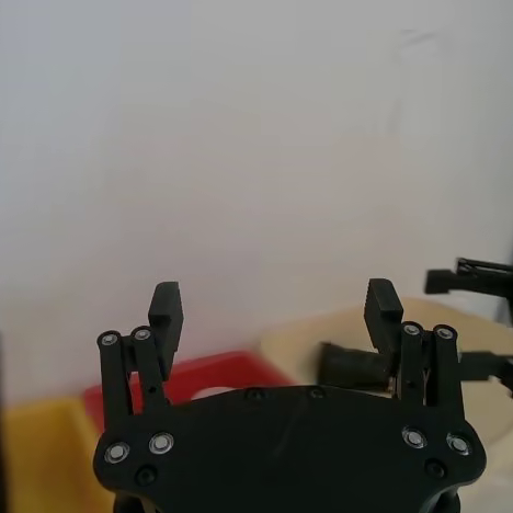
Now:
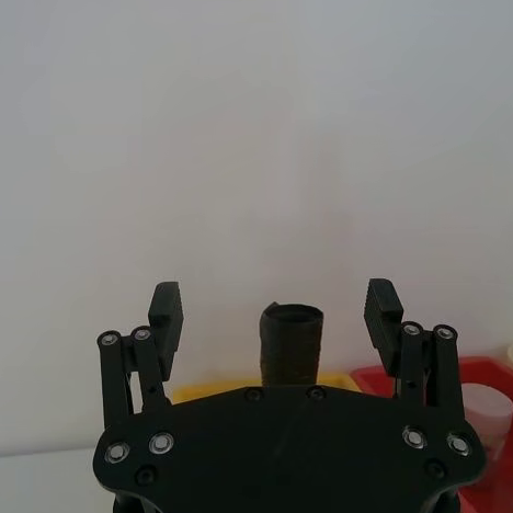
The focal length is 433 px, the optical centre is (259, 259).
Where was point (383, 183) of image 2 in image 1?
[111, 163]
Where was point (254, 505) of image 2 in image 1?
on the gripper
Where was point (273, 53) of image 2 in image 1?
out of view
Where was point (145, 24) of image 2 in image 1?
out of view
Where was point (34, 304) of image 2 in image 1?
out of view
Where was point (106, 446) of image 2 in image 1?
on the gripper
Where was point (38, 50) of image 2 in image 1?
out of view
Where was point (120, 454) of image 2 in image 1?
on the gripper
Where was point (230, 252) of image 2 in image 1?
out of view
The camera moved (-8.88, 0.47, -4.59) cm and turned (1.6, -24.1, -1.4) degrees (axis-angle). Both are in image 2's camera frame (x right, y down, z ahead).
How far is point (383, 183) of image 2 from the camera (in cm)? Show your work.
Same point in image 1: (111, 163)
Lens distortion: small
With the camera's turn undone = (111, 163) rotated by (-1.6, 24.1, 1.4) degrees = (301, 179)
Parallax in x = 301 - 383 = -82 px
Pixels from centre = 301 - 259 = 42 px
Depth = (focal length × move right - pixels from centre × move ahead) / parallax = (433 × (-8.88) - 42 × (-4.59)) / (-82) = (-3845.04 - (-192.78)) / (-82) = -3652.26 / (-82) = 44.5 cm
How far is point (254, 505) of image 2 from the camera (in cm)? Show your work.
Same point in image 1: it moves with the camera, so can't triangulate
Depth ≈ 9.1 cm
